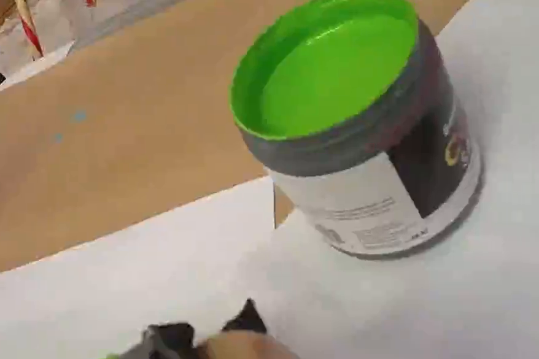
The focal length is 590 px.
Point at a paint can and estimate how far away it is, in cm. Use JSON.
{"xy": [344, 98], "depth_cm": 18.6}
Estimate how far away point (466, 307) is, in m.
0.197
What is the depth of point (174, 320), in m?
0.267
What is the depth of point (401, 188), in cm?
19.1
